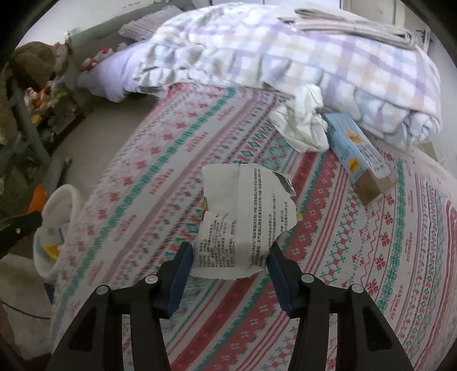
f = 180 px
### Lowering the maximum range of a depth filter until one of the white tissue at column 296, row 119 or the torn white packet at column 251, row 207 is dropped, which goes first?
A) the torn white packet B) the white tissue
B

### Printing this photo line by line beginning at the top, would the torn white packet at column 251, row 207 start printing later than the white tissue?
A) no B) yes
B

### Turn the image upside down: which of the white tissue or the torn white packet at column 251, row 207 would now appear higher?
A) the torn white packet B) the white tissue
A

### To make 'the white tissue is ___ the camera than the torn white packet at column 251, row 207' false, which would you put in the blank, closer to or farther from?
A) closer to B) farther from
A

